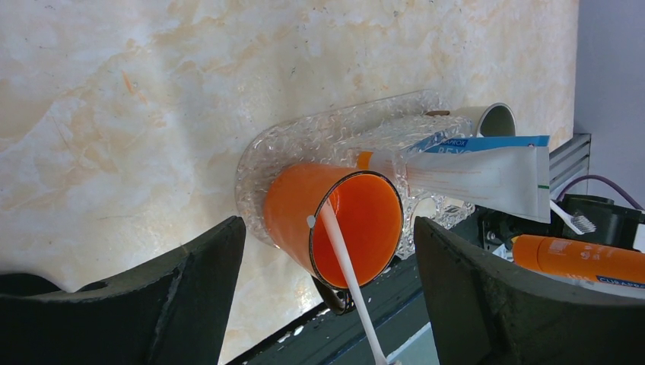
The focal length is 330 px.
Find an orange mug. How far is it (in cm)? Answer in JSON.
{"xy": [359, 190], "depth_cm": 27.2}
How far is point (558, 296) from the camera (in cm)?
6.2
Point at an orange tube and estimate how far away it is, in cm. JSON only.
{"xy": [579, 260], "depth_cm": 20.2}
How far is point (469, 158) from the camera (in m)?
0.231
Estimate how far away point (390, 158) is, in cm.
25.4
